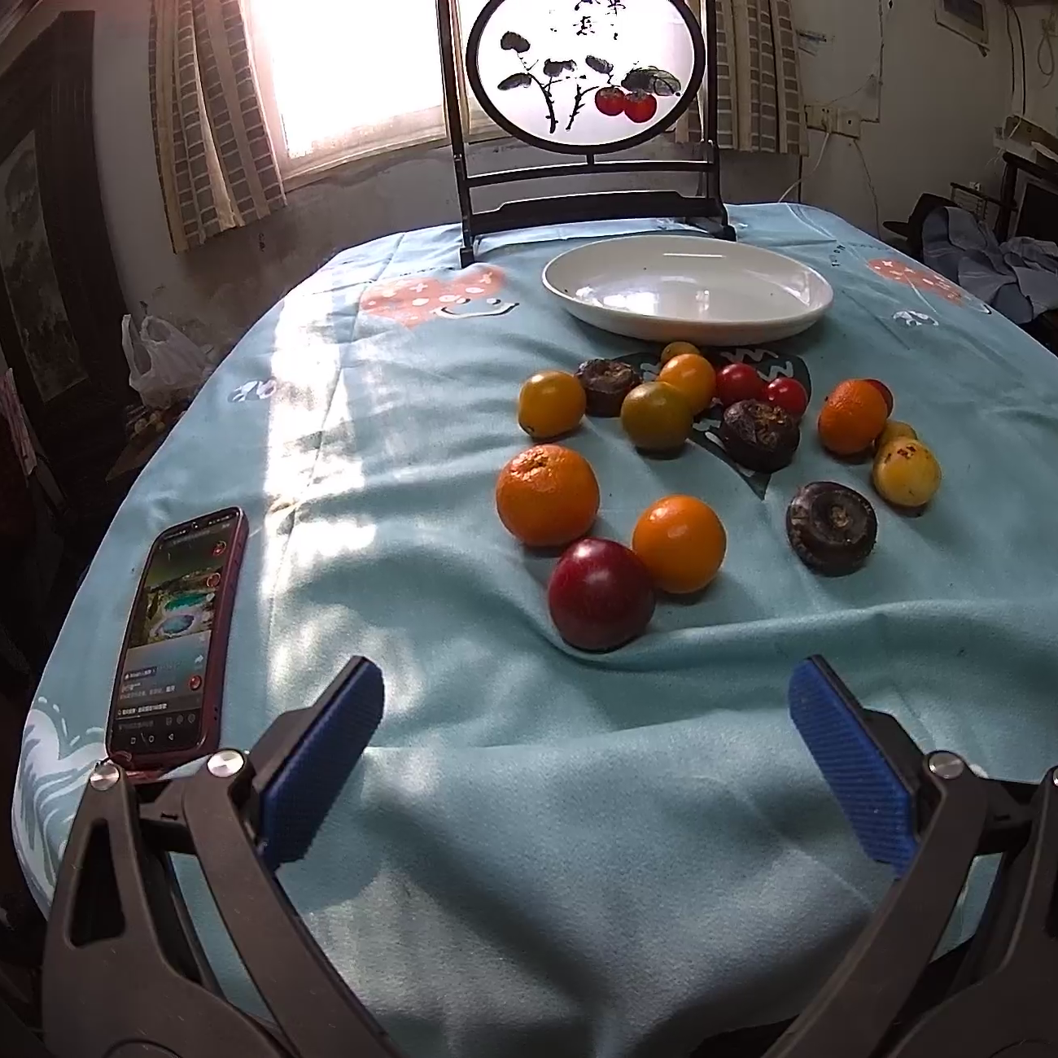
Question: Tell me the width of the fruit in the real world. Measure in m.
Answer: about 0.044 meters

Question: I'm wondering how far the pale blue cloth at x=439, y=814 is from the fruit at x=548, y=495. Measure in m.
Answer: about 0.130 meters

Question: What distance separates the pale blue cloth from the camera? Measure in m.
Answer: about 0.124 meters

